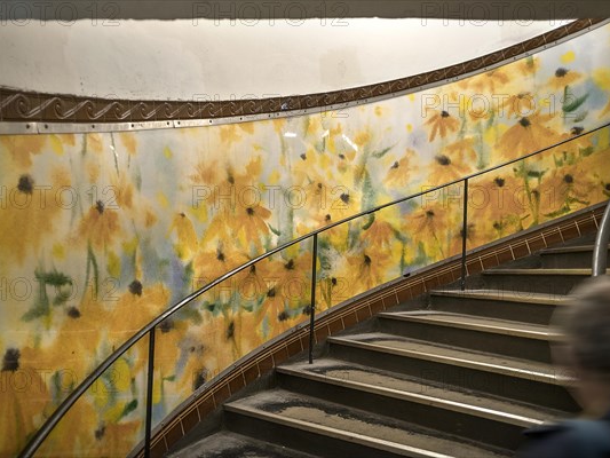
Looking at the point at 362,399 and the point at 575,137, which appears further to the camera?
the point at 575,137

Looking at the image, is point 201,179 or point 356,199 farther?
point 356,199

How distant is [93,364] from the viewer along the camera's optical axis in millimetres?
3345

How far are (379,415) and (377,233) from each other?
1586mm

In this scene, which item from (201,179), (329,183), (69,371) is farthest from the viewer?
(329,183)

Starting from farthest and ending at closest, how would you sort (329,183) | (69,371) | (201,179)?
1. (329,183)
2. (201,179)
3. (69,371)

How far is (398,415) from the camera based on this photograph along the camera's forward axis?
11.4 ft

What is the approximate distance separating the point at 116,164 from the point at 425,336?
2.17 meters

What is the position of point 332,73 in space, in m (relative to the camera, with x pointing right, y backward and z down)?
(0.19, -4.59, -1.09)

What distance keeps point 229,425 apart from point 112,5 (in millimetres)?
2502

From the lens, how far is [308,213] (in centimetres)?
450

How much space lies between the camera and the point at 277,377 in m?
4.16

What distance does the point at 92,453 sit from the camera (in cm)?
330

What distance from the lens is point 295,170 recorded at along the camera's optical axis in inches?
174

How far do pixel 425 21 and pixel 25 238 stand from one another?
3268 mm

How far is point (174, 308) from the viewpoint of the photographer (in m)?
3.51

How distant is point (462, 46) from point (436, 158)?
0.88 meters

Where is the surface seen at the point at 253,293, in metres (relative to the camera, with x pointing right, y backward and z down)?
(-0.33, -4.20, 0.42)

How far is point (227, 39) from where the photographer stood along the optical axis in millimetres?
4070

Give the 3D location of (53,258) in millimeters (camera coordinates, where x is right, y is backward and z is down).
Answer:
(-1228, -3184, 142)

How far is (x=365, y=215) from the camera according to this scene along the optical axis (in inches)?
187

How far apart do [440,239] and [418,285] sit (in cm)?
40

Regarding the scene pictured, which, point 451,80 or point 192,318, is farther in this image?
point 451,80
